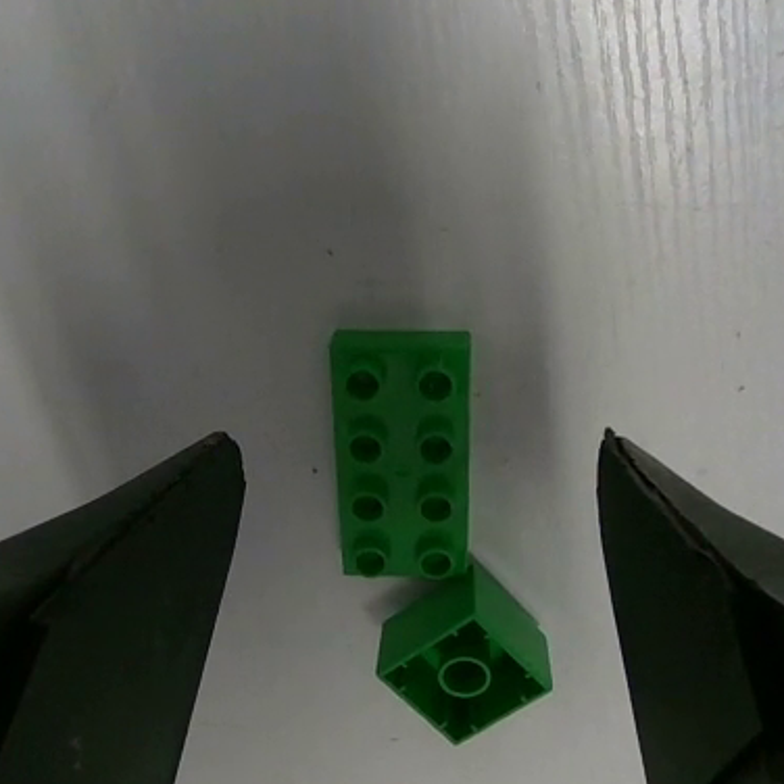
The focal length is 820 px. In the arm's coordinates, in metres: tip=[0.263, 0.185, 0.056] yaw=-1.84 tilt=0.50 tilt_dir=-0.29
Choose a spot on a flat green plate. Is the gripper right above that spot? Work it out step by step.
Flat green plate: pixel (401, 451)
Spot straight below the gripper: (423, 377)
Error right in the picture: about -0.006 m
Error up in the picture: about -0.019 m
Picture right, in the arm's axes = (cos(yaw), sin(yaw)) = (cos(-1.84), sin(-1.84)) = (-0.266, -0.964)
Picture up, in the arm's axes = (-sin(yaw), cos(yaw)) = (0.964, -0.266)
Move = error right * picture right + error up * picture up = -0.006 * (-0.266, -0.964) + (-0.019) * (0.964, -0.266) = (-0.017, 0.011) m
Goal = tip + move = (0.263, 0.185) + (-0.017, 0.011) = (0.246, 0.196) m
Distance to move = sqrt((-0.017)^2 + 0.011^2) = 0.02025 m
Lined up (within 0.02 m)? 0.02025 >= 0.02, so no
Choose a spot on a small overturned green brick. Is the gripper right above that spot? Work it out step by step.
Small overturned green brick: pixel (463, 659)
Spot straight below the gripper: (423, 377)
Error right in the picture: about 0.010 m
Error up in the picture: about -0.072 m
Picture right, in the arm's axes = (cos(yaw), sin(yaw)) = (cos(-1.84), sin(-1.84)) = (-0.266, -0.964)
Picture up, in the arm's axes = (-sin(yaw), cos(yaw)) = (0.964, -0.266)
Move = error right * picture right + error up * picture up = 0.010 * (-0.266, -0.964) + (-0.072) * (0.964, -0.266) = (-0.072, 0.010) m
Goal = tip + move = (0.263, 0.185) + (-0.072, 0.010) = (0.191, 0.195) m
Distance to move = sqrt((-0.072)^2 + 0.010^2) = 0.073 m
Lined up (within 0.02 m)? 0.073 >= 0.02, so no
